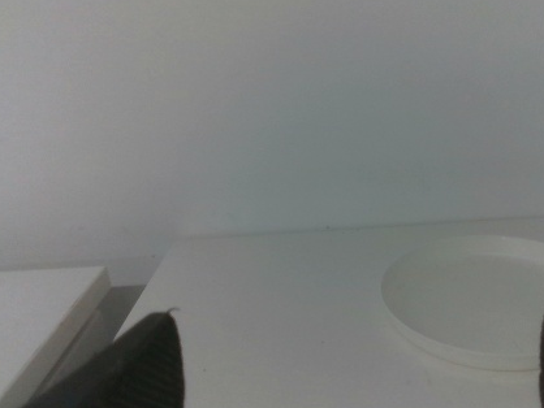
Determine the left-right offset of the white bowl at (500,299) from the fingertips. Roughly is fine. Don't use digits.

Right thirteen centimetres

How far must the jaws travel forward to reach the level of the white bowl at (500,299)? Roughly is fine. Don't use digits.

Thirty-two centimetres

